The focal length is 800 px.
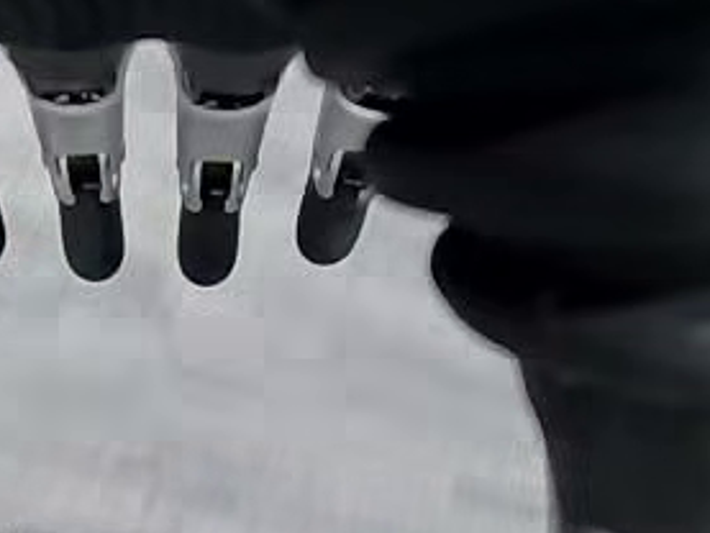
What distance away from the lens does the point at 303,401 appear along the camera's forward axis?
72.3 centimetres

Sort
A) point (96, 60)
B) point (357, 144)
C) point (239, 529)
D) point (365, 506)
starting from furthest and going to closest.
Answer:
point (365, 506) > point (239, 529) > point (357, 144) > point (96, 60)

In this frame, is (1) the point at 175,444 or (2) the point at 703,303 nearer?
(2) the point at 703,303

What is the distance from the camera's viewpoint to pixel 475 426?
81.6 centimetres

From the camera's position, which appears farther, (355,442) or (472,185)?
(355,442)

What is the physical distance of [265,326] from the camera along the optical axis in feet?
2.406

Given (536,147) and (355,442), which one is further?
(355,442)

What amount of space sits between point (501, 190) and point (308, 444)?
26.19 inches

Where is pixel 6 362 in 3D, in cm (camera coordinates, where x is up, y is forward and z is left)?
(-7.0, 59.7, 27.1)

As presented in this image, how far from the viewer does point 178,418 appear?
0.652 metres

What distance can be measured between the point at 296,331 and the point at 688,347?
696 mm

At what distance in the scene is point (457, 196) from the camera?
66mm

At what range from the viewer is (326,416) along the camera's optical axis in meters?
0.729

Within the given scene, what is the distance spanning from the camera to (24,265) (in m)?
0.638

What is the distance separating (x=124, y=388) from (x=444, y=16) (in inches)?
24.30

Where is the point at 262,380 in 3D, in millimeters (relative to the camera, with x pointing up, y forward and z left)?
(-98, 709, 79)

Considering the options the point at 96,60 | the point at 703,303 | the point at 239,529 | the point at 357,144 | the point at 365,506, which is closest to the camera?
the point at 703,303

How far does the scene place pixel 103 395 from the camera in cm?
62.6

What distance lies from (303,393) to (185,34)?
0.651 metres

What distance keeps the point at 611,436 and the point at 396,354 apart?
0.739 m

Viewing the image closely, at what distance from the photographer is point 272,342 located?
2.397 ft

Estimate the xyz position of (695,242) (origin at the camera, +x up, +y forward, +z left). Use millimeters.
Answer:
(1, 58, -21)

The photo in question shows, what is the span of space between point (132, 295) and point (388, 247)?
280 millimetres
